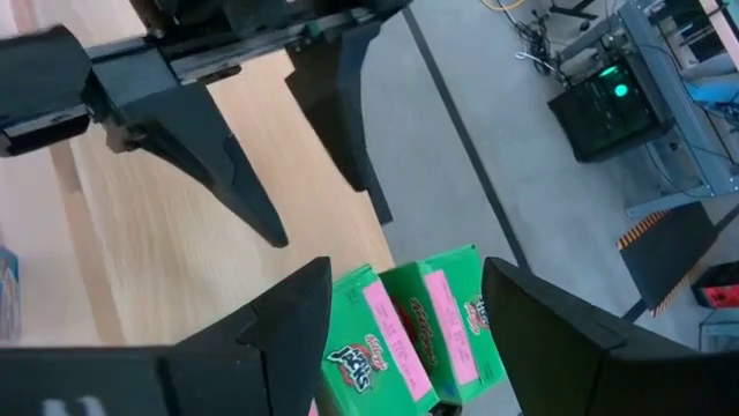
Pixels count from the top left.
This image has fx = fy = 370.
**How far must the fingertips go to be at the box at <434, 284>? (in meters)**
0.080 m.

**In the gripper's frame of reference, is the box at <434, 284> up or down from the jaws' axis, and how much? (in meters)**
0.043 m down.

